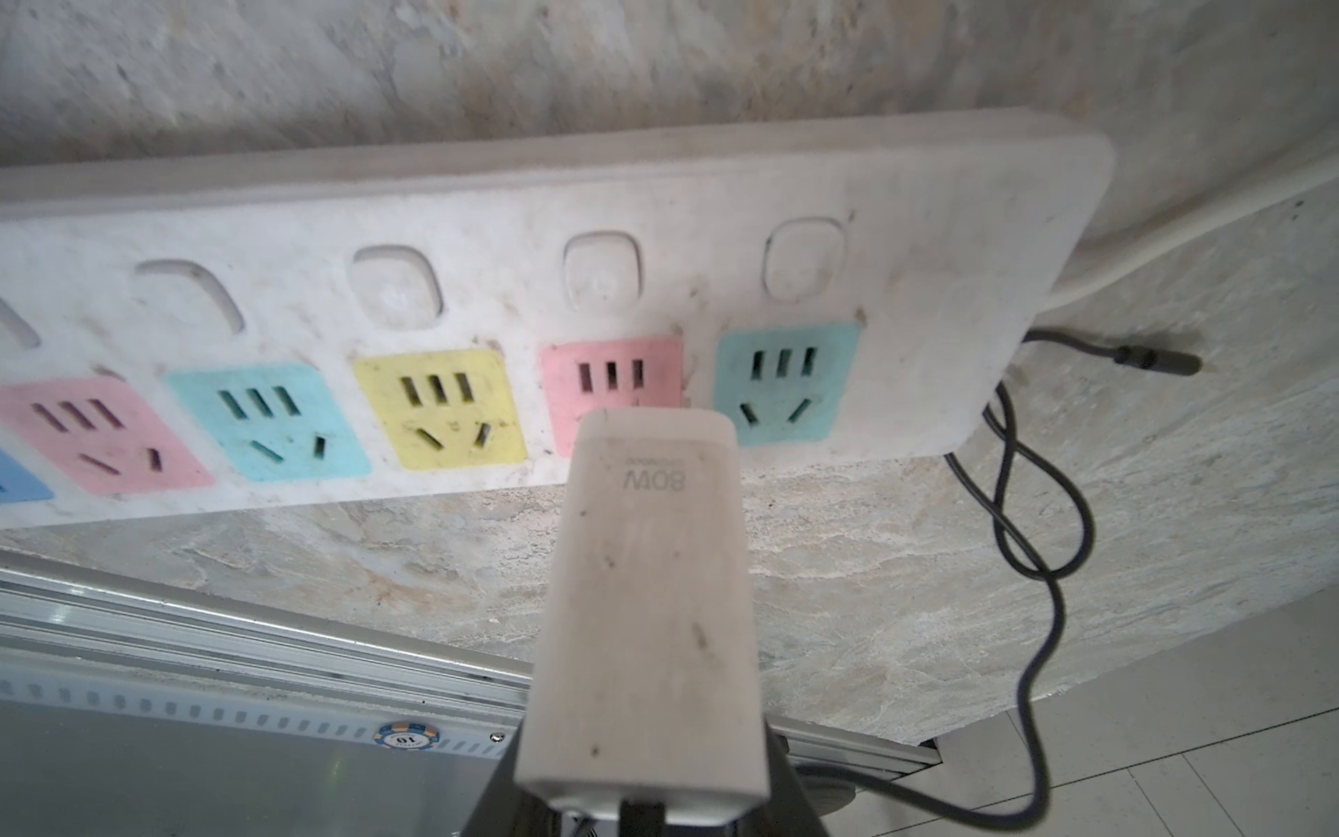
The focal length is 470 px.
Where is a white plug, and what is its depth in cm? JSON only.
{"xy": [644, 716], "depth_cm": 6.5}
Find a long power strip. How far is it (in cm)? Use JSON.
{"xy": [341, 323], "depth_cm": 10.4}
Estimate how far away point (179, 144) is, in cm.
10.6
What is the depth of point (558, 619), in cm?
7.4
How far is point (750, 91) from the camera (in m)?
0.107
